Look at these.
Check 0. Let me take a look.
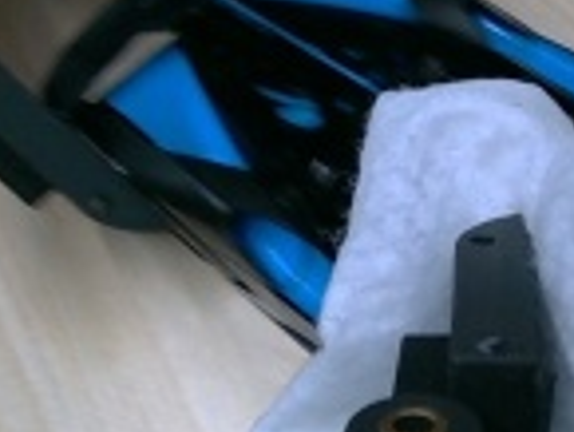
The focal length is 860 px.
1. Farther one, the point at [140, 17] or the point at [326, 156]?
The point at [140, 17]
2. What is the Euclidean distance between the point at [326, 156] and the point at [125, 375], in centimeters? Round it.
5 cm
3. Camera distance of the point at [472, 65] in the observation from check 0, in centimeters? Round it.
14 cm
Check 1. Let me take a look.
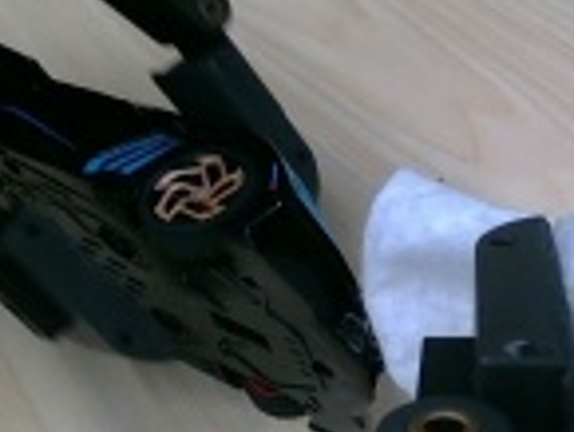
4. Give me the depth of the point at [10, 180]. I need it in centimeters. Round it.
18 cm
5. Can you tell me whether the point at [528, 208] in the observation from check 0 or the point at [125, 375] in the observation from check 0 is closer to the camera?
The point at [528, 208] in the observation from check 0
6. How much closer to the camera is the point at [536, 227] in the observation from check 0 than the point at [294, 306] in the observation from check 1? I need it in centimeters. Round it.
7 cm
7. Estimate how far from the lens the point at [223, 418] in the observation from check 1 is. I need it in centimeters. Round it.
20 cm
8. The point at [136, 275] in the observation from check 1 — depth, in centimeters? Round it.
18 cm
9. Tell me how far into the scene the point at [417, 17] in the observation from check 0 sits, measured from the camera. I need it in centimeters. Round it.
15 cm
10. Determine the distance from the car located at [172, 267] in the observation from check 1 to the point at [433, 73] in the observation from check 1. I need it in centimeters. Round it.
14 cm
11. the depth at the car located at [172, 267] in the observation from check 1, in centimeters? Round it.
17 cm
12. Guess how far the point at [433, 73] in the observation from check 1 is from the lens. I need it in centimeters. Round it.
27 cm
